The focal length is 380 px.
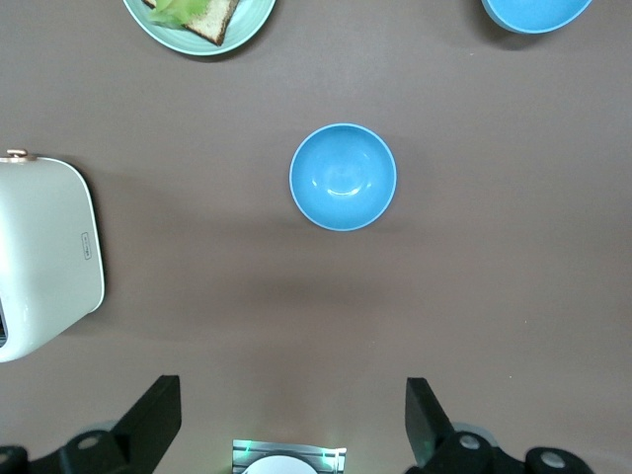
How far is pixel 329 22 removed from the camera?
1.577 feet

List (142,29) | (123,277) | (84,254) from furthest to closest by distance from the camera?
(123,277), (84,254), (142,29)

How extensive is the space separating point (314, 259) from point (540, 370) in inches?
16.09

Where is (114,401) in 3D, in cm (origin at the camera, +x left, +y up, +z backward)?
(34.8, -27.2, -64.4)

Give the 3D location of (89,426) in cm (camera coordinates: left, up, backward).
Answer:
(40.0, -32.1, -66.0)

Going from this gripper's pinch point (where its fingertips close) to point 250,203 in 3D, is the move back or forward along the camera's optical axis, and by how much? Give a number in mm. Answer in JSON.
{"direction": "forward", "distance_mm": 382}

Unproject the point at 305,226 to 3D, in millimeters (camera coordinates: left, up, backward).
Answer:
(19, 21, -554)

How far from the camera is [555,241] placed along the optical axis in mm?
552

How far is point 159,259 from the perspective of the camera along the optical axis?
572 millimetres

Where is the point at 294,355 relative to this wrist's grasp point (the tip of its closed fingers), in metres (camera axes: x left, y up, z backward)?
(0.029, -0.119, -0.447)

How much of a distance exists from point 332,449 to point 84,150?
616 millimetres

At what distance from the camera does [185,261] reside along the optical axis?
0.57m

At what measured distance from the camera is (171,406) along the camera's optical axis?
5.61 inches

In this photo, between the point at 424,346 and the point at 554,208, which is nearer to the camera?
the point at 554,208

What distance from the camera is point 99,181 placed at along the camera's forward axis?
54.1 cm

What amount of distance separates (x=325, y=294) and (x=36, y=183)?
40.1 centimetres

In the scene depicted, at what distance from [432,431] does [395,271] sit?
46.3cm

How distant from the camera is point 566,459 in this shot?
0.307ft

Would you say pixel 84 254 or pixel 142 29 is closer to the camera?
pixel 142 29

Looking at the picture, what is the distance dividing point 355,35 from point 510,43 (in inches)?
7.79

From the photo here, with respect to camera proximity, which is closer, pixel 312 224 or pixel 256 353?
pixel 312 224

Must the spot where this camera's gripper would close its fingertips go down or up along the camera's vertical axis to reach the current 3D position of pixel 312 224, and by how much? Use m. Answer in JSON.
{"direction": "up", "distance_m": 0.086}

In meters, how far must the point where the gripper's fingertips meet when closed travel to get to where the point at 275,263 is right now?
0.41

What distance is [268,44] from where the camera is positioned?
48.9 centimetres

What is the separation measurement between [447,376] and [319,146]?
418 mm

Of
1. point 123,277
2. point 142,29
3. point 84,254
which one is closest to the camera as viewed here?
point 142,29

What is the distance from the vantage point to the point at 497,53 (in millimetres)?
487
